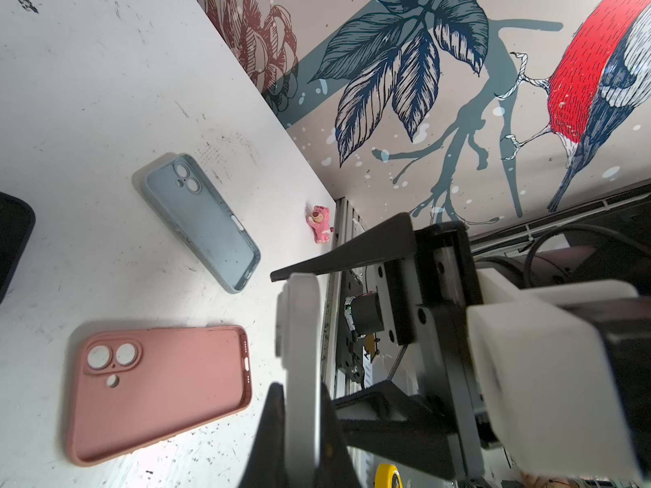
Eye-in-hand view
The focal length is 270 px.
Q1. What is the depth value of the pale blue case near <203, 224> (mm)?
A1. ~306 mm

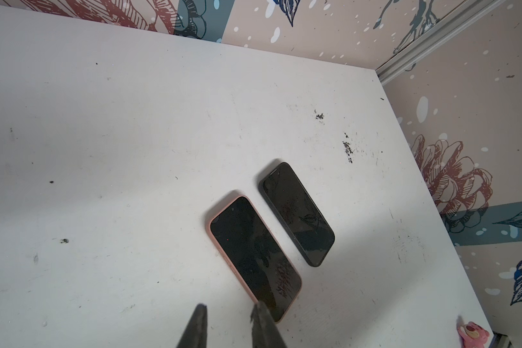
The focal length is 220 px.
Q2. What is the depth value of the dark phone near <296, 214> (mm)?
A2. ~335 mm

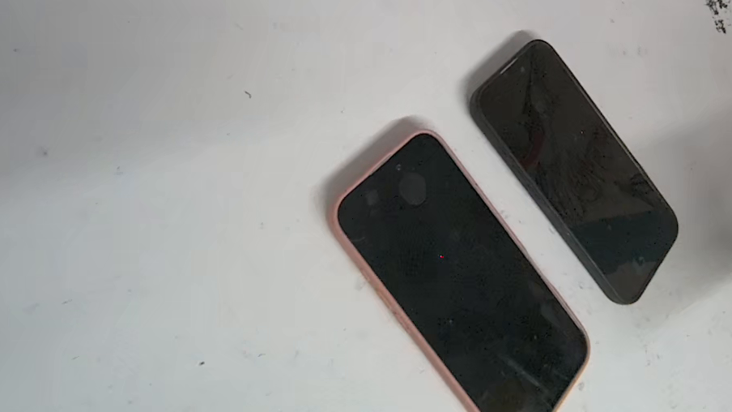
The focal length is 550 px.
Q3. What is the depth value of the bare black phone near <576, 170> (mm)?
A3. ~329 mm

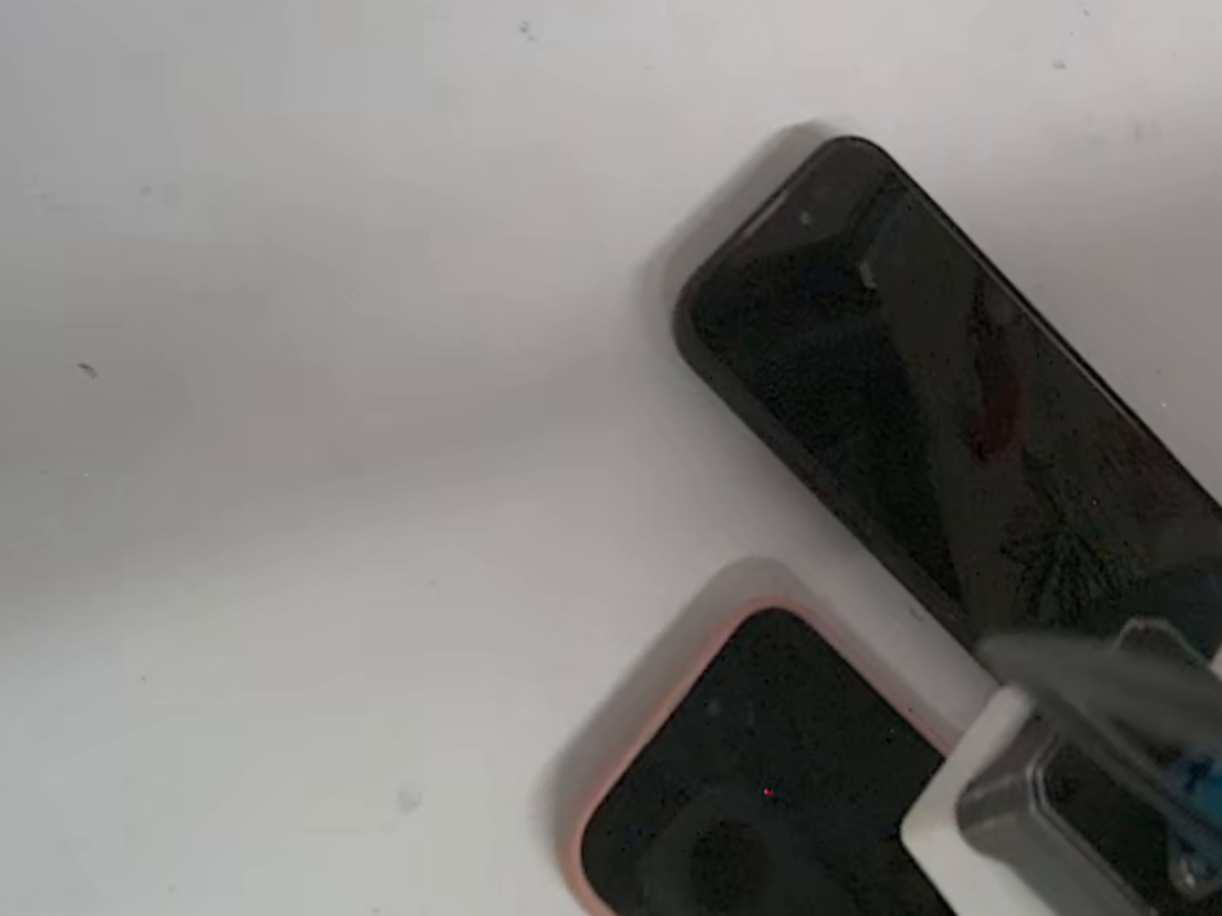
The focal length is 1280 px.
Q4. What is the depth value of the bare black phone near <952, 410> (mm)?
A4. ~303 mm

